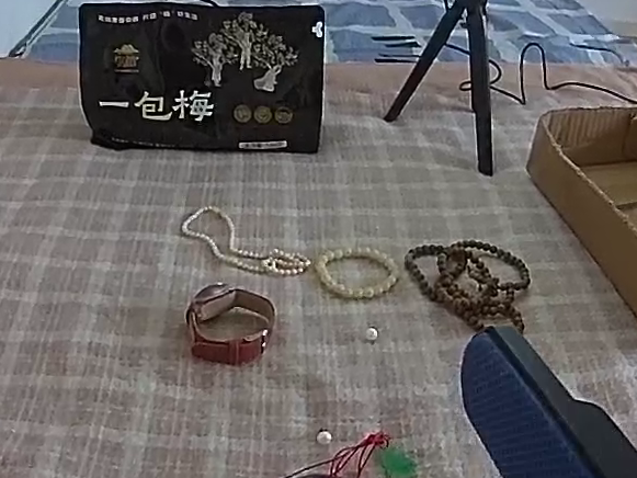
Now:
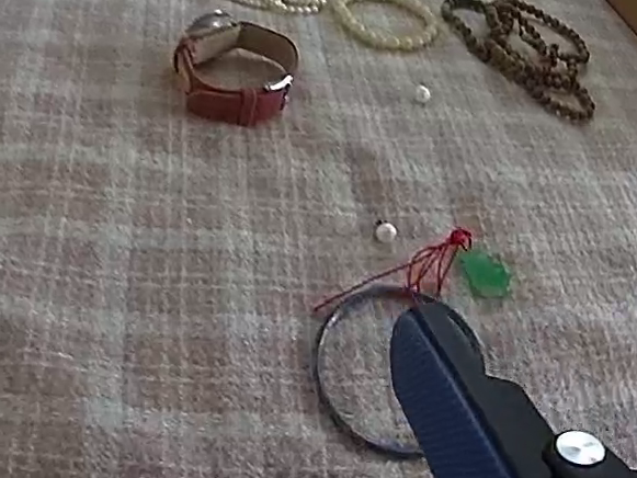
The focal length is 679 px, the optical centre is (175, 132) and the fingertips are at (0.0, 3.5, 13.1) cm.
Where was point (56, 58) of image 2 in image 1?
[105, 316]
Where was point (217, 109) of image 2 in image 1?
[213, 354]
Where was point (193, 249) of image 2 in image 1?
[186, 448]
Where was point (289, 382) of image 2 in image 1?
out of view
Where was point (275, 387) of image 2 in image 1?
out of view
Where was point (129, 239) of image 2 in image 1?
[145, 441]
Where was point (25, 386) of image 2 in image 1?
out of view
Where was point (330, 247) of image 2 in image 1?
[283, 447]
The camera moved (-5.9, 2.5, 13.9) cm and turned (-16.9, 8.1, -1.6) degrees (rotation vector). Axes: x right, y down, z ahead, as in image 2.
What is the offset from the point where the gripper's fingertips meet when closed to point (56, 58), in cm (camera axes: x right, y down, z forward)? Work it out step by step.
In image 1: (105, 316)
Lens distortion: too large to triangulate
Estimated depth ≈ 33.5 cm
Right of the camera = (x - centre x) * depth / focal length = (56 - 175) * 33.5 / 679 = -5.9 cm
Down from the camera = (y - centre y) * depth / focal length = (58 - 132) * 33.5 / 679 = -3.7 cm
From the fingertips = (right, down, depth) - fingertips = (-5.9, -3.7, 33.5) - (0.0, 3.5, 13.1) = (-5.9, -7.2, 20.4) cm
Would the fingertips close on that exact spot? no
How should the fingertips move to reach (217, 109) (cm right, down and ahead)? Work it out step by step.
In image 1: (213, 354)
Lens distortion: small
Without the rotation = (213, 354) rotated by (16.9, -8.1, 1.6) degrees = (113, 146)
Parallax in x = 113 - 217 = -104 px
Pixels from centre = 113 - 175 = -62 px
Depth = (focal length * move right - pixels from centre * move ahead) / parallax = (679 * (-5.9) - (-62) * 13.9) / (-104) = (-4006.1 - (-861.8)) / (-104) = -3144.3 / (-104) = 30.2 cm
Right of the camera = (x - centre x) * depth / focal length = (217 - 175) * 30.2 / 679 = 1.9 cm
Down from the camera = (y - centre y) * depth / focal length = (109 - 132) * 30.2 / 679 = -1.0 cm
From the fingertips = (right, down, depth) - fingertips = (1.9, -1.0, 30.2) - (0.0, 3.5, 13.1) = (1.9, -4.5, 17.1) cm
Would the fingertips close on that exact spot? no
